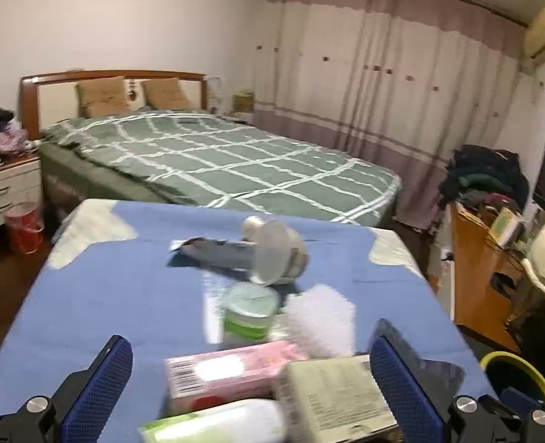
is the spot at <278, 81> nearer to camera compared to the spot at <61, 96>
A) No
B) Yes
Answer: A
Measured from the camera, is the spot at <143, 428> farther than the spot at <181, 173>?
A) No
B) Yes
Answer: A
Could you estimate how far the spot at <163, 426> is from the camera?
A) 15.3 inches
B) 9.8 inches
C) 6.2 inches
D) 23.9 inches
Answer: C
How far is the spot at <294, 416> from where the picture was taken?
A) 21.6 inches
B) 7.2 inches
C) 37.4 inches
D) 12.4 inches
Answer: B
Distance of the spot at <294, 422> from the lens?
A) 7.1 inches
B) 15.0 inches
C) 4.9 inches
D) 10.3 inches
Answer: A
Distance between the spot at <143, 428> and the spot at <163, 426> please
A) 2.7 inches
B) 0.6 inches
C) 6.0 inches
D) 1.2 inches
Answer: B
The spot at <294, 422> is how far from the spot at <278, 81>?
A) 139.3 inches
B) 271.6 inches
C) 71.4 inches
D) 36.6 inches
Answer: A
